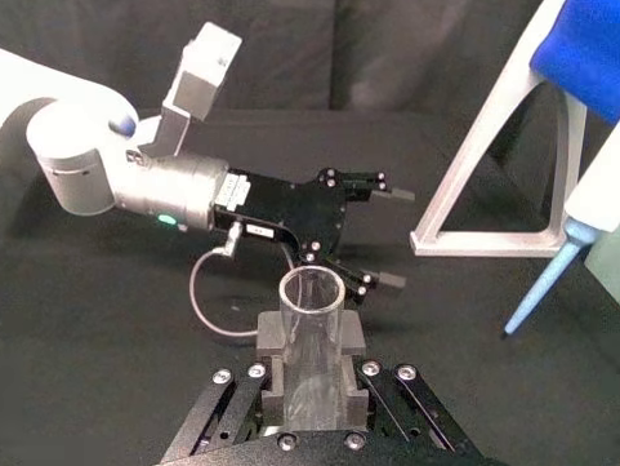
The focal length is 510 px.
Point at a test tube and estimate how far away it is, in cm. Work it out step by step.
Pixel: (312, 291)
Opposite edges: (284, 348), (340, 348)
Size in the image = 340 - 284 = 56 px
True size: about 1.6 cm
Depth = focal length * true size / size in the image = 510 * 1.6 / 56 = 14.6 cm
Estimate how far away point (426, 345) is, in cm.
43.0
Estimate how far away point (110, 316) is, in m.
0.434
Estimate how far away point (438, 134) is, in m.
0.753
